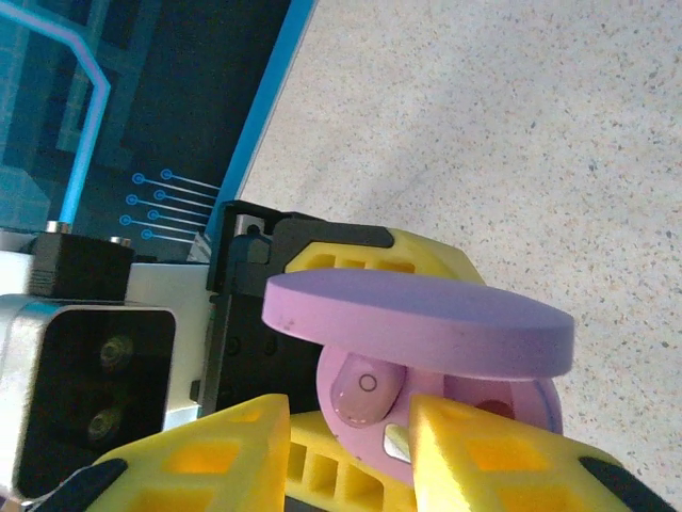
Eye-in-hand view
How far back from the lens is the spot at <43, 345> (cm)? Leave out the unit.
8.6
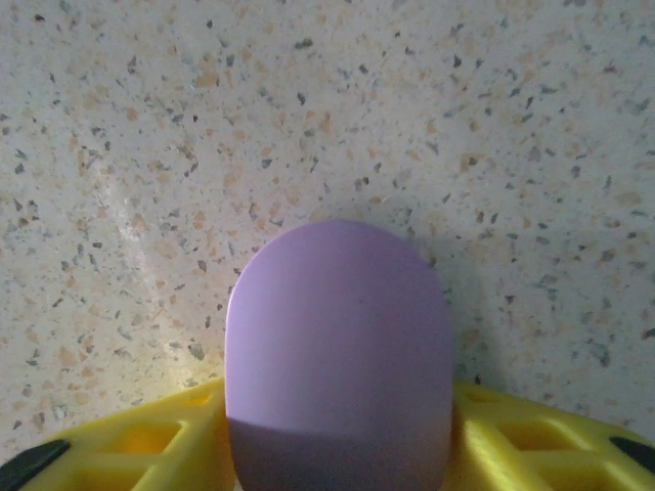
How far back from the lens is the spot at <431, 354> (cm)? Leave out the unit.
7.5
